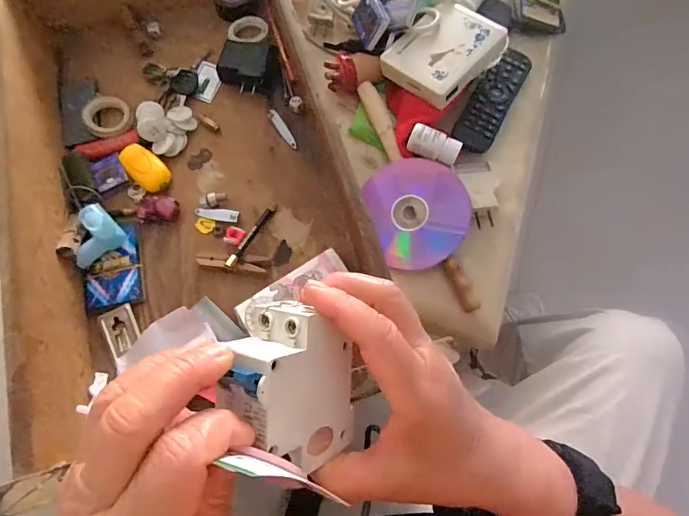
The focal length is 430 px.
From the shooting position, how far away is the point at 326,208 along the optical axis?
17.52 inches

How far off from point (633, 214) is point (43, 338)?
108.0 cm

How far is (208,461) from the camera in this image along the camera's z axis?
0.507 feet

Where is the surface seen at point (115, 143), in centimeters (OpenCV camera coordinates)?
(-24.7, -12.3, 46.6)

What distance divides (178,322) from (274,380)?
0.755ft

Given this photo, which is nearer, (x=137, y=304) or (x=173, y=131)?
(x=137, y=304)

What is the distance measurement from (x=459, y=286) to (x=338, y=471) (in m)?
0.249

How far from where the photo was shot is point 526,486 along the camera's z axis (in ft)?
0.728

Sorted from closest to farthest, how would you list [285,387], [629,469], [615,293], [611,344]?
[285,387] → [629,469] → [611,344] → [615,293]

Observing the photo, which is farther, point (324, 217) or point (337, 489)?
point (324, 217)

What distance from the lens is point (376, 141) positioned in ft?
1.574

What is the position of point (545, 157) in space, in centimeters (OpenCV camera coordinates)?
(55.4, -27.7, 119.2)

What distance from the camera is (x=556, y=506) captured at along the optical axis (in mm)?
220

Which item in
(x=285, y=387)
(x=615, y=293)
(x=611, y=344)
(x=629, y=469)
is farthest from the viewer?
(x=615, y=293)

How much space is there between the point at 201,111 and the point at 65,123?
0.155 metres

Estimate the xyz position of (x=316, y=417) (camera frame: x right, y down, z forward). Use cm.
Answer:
(-1.3, 7.8, 21.1)

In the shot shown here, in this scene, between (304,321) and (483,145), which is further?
(483,145)

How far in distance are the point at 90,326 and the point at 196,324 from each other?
0.113m

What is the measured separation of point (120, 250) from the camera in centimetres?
43.4

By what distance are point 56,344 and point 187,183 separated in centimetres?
19.3

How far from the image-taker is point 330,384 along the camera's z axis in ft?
0.716

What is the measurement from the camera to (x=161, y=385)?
0.161 meters

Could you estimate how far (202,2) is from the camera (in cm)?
52.6
